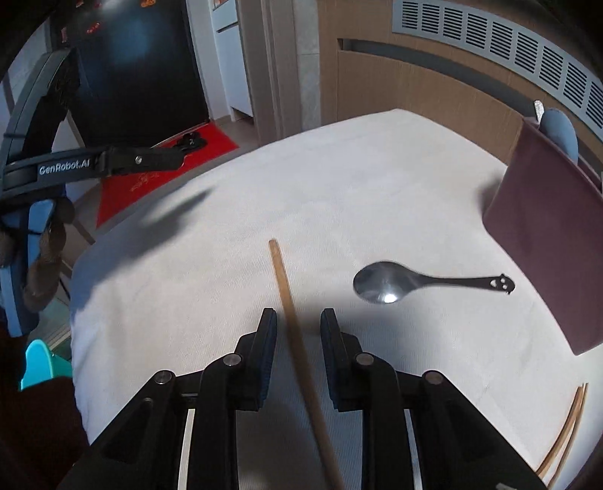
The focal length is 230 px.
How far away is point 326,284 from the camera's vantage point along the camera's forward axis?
137 mm

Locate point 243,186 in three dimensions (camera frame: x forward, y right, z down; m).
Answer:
(0.199, -0.051, -0.062)

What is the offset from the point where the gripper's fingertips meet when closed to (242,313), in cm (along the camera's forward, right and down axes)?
(0.1, -3.5, -0.2)

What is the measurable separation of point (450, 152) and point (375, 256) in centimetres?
20.6

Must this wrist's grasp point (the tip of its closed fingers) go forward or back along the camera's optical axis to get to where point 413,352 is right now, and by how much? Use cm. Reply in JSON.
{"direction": "back", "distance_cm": 2.1}

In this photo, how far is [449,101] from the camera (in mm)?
236

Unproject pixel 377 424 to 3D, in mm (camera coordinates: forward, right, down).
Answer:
(50, 22, 48)

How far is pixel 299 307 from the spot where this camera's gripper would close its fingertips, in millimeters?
7

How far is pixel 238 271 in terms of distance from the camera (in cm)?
14.7

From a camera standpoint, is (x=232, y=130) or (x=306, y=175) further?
(x=232, y=130)

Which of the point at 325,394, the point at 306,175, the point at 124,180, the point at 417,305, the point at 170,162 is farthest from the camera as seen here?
the point at 124,180

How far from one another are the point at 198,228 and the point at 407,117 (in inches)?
13.10

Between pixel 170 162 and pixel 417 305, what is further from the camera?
pixel 170 162

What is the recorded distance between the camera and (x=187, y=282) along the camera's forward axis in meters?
0.14

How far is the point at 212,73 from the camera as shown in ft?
3.98

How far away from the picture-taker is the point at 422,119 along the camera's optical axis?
0.28 meters

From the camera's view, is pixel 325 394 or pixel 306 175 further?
pixel 306 175

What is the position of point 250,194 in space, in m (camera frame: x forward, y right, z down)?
(0.192, -0.043, -0.052)

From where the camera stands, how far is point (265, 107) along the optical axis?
1.568ft

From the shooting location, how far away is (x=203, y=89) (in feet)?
4.21

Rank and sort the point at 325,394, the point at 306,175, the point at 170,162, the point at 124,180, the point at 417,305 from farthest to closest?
the point at 124,180 > the point at 306,175 > the point at 170,162 > the point at 417,305 > the point at 325,394

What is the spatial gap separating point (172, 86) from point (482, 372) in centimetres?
193.1

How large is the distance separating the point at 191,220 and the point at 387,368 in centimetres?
17.8

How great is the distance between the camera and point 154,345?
0.12 m

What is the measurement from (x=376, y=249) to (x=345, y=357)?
88mm

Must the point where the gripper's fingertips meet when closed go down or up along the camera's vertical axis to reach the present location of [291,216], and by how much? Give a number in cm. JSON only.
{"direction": "up", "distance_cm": 6.5}

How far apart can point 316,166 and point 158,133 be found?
1.76 meters
